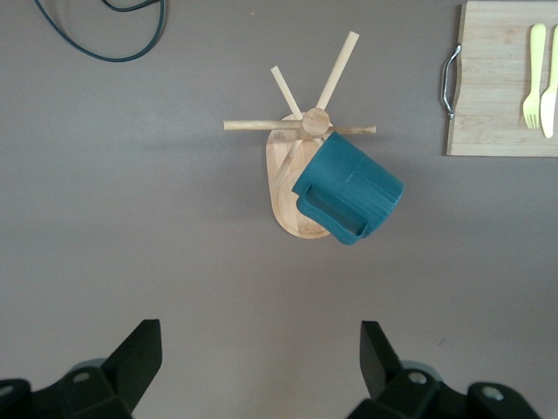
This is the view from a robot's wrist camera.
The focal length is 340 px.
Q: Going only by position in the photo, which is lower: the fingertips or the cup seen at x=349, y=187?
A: The fingertips
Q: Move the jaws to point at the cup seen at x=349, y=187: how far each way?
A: Right: 7.8 centimetres, up: 7.3 centimetres
